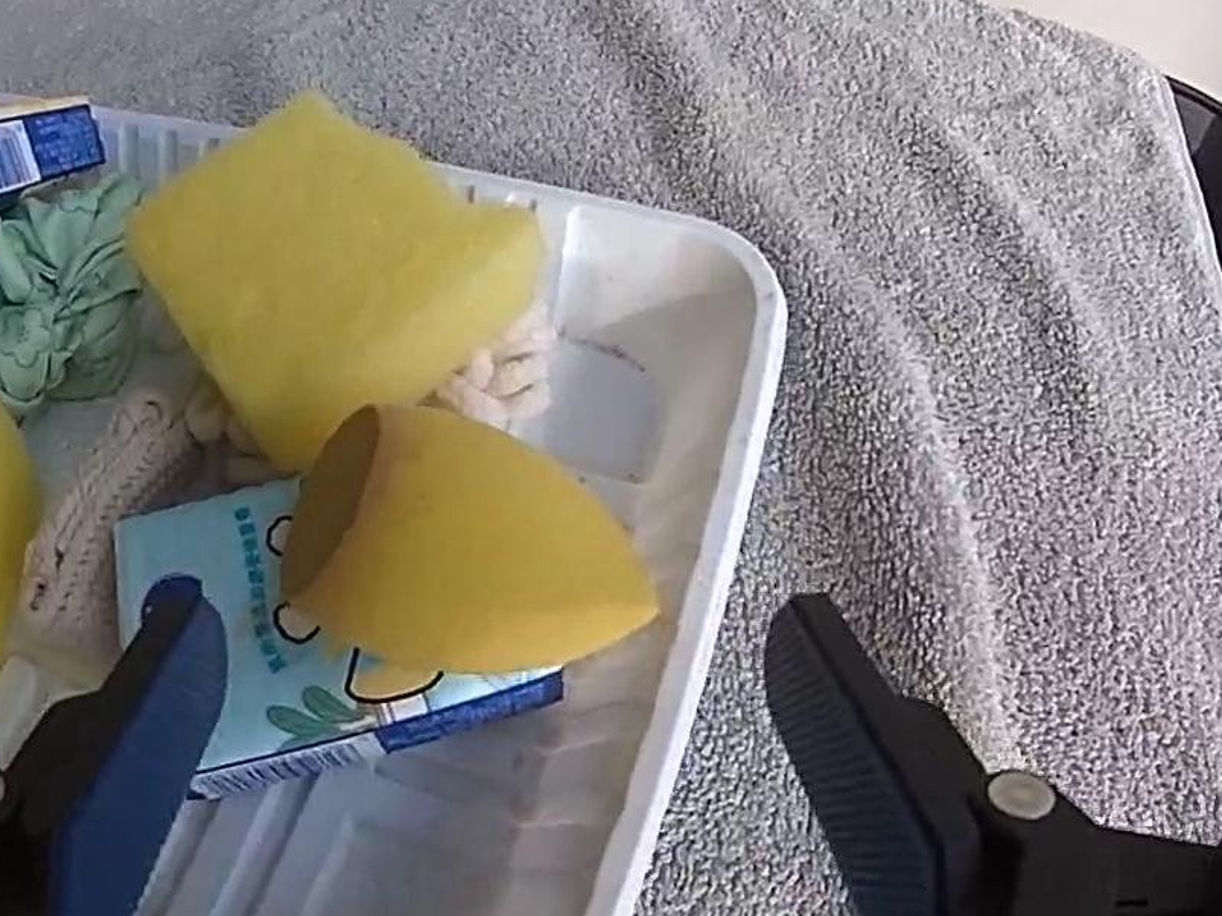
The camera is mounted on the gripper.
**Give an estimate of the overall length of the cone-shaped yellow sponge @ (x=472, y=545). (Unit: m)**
0.053 metres.

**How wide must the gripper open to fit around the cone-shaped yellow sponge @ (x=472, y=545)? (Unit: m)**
0.037 metres.

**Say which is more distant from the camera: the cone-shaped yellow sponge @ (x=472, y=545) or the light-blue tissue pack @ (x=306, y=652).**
The light-blue tissue pack.

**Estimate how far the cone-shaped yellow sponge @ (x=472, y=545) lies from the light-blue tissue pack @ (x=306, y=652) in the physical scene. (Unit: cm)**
4.5 centimetres.

